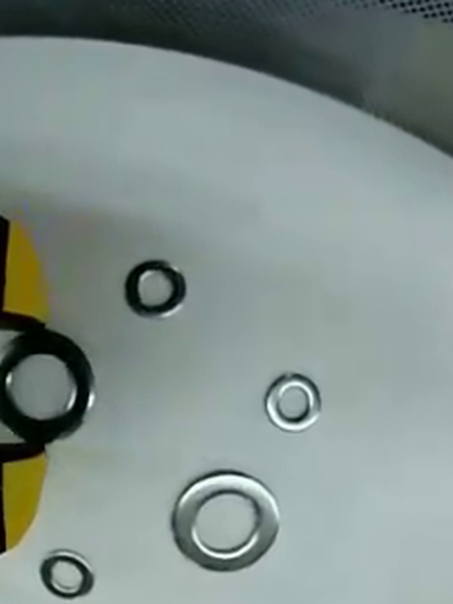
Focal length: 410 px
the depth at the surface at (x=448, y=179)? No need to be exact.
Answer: around 0.17 m
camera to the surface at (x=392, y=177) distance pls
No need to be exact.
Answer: around 0.16 m
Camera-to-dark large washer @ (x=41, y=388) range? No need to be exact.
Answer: around 0.12 m
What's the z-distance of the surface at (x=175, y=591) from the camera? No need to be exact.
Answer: around 0.11 m
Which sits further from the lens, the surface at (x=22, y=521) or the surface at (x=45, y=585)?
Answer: the surface at (x=45, y=585)
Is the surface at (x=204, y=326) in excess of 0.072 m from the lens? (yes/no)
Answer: yes
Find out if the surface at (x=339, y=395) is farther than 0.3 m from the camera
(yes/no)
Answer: no
